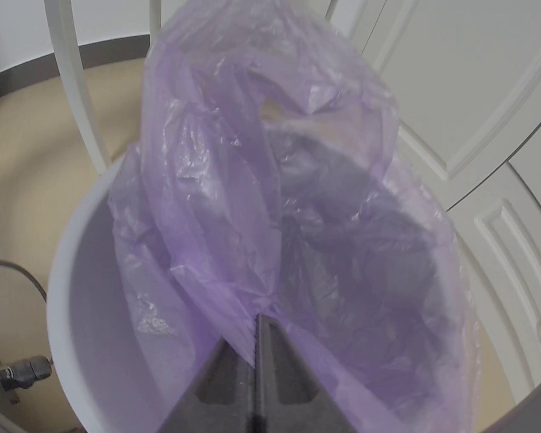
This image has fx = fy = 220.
Q: how far away is the spot at pixel column 53, row 204 from the spot at pixel column 118, row 108
Give it in mm. Number only.
A: 315
Q: Need to know if the spot at pixel column 118, row 108 is further from the camera than the spot at pixel column 86, row 257.
A: Yes.
Q: Range to the spot at pixel column 384, row 31? Give it in mm. Number only.
A: 375
Q: What's the distance from my viewpoint to the spot at pixel column 53, row 204? Give it in mm. Number only.
A: 293
Q: Judge whether the spot at pixel column 86, row 167 lies more than 200 mm away from the camera.
A: Yes.
